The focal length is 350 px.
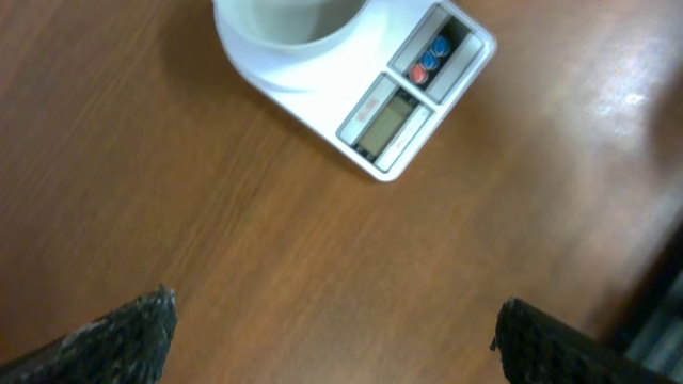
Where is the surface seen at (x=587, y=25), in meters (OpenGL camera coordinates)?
(0.213, 0.146, -0.298)

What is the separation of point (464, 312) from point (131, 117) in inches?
14.02

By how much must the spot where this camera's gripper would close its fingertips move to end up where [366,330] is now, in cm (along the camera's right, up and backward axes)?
(2.2, -8.7, -20.9)

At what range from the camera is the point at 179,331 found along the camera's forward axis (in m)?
0.318

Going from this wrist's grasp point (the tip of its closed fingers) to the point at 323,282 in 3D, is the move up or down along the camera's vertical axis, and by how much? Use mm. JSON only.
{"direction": "down", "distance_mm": 46}

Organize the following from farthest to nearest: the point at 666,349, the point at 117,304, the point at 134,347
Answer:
1. the point at 117,304
2. the point at 666,349
3. the point at 134,347

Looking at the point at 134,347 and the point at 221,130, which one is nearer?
the point at 134,347

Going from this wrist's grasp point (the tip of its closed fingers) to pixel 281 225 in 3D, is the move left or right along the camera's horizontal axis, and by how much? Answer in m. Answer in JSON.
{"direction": "left", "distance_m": 0.054}

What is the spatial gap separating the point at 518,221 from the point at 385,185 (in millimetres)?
118

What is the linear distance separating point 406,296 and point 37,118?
394 mm

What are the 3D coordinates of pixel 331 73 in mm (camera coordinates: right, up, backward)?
(-9, 97, -280)

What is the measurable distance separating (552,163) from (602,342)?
0.513 ft

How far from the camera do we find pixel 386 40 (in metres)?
0.288

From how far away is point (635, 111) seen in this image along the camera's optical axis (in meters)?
0.293

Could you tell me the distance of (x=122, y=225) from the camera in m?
0.327

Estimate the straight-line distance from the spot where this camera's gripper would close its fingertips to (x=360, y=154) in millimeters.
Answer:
208

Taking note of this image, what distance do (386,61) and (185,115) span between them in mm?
193

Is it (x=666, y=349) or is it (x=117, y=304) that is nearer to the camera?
(x=666, y=349)

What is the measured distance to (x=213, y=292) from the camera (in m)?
0.317

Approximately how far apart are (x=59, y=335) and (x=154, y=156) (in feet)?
0.640

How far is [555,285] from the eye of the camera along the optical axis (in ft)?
0.960

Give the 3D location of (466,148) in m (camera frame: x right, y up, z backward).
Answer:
(0.109, 0.038, -0.303)

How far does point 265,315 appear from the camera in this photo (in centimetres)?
31.2

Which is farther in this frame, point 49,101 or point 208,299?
point 49,101

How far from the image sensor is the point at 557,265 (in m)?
0.293

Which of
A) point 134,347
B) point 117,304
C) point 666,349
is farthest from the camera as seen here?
point 117,304

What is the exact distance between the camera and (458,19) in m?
0.288
